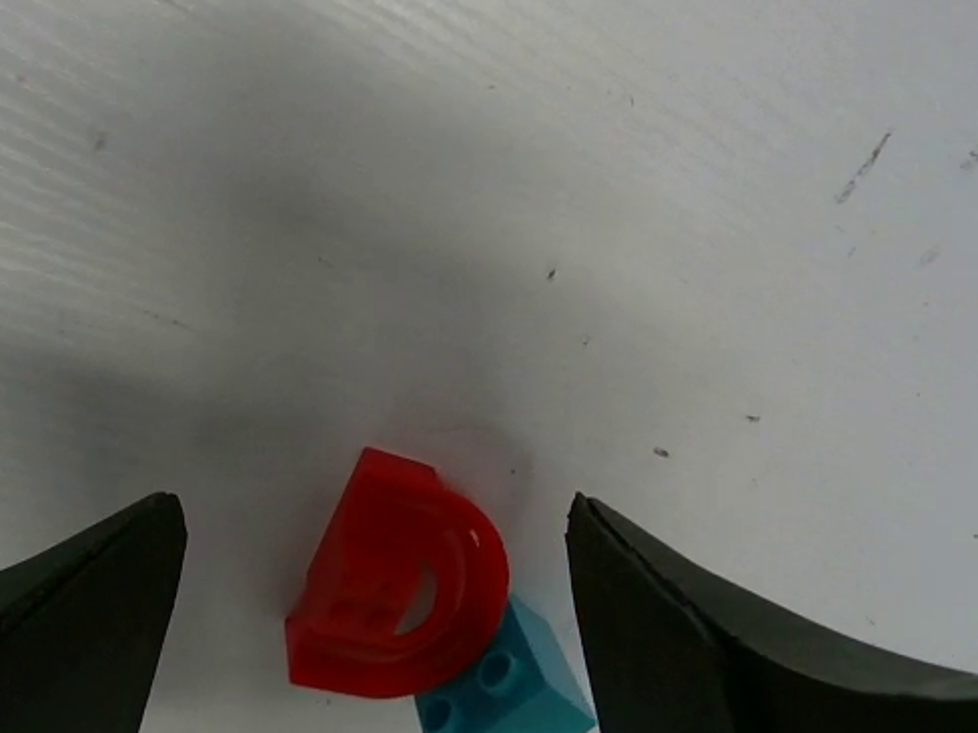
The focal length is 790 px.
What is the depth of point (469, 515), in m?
0.16
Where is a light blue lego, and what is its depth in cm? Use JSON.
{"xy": [516, 709], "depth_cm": 15.8}
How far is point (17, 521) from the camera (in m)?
0.15
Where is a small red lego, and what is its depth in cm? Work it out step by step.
Pixel: (399, 525)
Edge pixels: (360, 694), (452, 489)
Apparent span = √((452 − 360)² + (694 − 489)²) = 225 px
Real span ≈ 4.7 cm
Distance from the camera = focal length × real span / apparent span = 790 × 4.7 / 225 = 16.5 cm
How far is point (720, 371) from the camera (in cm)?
16.7
